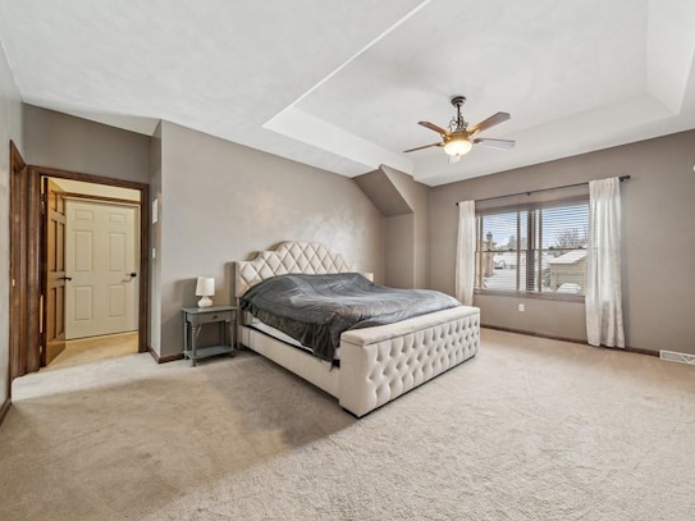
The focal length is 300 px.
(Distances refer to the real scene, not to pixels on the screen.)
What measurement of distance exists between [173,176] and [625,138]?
566cm

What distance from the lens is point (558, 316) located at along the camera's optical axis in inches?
173

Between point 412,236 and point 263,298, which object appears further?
point 412,236

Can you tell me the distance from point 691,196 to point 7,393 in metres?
7.09

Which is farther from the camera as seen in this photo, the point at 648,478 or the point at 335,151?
the point at 335,151

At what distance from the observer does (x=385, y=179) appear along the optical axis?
5353 mm

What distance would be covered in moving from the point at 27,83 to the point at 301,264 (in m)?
3.30

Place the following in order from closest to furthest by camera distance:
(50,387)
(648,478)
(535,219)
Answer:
(648,478), (50,387), (535,219)

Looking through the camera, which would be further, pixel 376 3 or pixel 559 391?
pixel 559 391

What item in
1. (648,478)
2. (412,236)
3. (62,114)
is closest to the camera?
(648,478)

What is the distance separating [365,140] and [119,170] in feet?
10.9

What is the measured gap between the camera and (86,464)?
182 cm

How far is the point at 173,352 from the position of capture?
3657 millimetres

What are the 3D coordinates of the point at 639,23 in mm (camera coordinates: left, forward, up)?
(-2353, 2265, 1900)

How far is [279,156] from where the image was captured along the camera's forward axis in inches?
183

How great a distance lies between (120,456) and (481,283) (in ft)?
17.4

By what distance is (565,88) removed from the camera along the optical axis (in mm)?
3195

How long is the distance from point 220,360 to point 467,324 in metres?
2.91

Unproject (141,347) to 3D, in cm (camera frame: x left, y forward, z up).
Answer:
(259, 398, -111)

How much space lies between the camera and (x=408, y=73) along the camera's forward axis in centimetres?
302

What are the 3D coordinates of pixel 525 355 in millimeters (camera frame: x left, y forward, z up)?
(-2271, 3641, -1201)

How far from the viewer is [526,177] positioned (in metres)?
4.79

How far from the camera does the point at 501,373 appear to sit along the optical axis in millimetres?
3063
